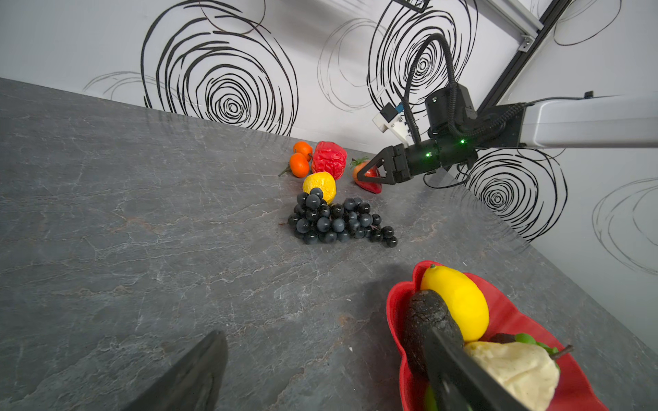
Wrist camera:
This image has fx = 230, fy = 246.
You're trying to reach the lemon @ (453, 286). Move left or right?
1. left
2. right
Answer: 2.
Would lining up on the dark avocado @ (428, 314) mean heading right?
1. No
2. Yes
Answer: 2.
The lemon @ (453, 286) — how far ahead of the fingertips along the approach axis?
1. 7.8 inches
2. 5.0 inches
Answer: 2.
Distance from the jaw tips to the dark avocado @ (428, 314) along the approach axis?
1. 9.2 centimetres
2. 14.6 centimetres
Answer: 1.
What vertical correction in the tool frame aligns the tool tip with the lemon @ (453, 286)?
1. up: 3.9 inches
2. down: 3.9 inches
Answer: 2.
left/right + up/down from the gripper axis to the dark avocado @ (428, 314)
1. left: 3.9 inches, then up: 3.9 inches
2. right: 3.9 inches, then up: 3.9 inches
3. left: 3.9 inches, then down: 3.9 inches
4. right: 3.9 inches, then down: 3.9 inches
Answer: 4.
